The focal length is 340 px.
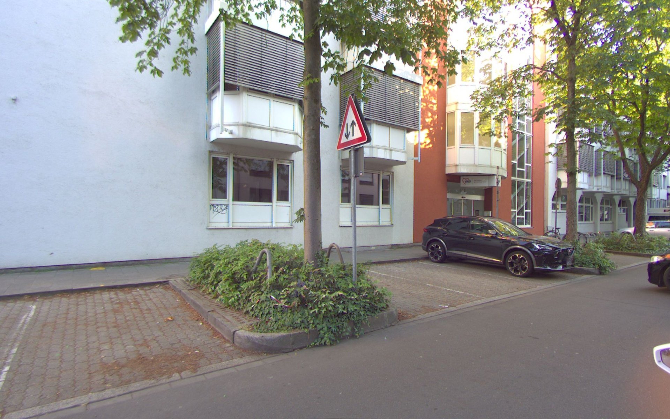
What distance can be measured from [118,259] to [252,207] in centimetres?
374

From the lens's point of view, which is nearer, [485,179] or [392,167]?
[392,167]

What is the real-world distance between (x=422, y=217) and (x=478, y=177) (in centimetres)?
387

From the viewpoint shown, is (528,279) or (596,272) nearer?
(528,279)

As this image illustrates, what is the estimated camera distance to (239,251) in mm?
6159

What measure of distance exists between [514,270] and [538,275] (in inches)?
22.5

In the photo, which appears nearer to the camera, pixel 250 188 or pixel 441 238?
pixel 441 238

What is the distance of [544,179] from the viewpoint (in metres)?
23.0

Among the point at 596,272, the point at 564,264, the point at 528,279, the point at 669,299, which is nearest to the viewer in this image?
the point at 669,299

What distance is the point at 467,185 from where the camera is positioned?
805 inches

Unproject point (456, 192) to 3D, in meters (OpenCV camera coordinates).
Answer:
(6.28, -1.01, 18.15)

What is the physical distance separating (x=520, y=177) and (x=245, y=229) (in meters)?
18.2

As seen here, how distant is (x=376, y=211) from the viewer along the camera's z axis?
13819 mm

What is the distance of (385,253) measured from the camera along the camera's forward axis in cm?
1170

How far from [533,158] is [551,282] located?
17.2 meters

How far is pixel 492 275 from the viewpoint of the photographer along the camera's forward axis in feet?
28.6

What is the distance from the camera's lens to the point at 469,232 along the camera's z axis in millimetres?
10367

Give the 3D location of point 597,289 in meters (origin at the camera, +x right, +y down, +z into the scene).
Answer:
(5.53, 1.58, 7.31)

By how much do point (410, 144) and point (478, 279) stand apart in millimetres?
7827

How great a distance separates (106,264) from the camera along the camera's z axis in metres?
8.36

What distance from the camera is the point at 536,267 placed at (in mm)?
8970

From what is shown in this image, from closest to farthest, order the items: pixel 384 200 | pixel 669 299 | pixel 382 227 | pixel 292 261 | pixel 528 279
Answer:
pixel 292 261, pixel 669 299, pixel 528 279, pixel 382 227, pixel 384 200

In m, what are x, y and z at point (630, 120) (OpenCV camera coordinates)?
(12.25, -3.67, 14.38)
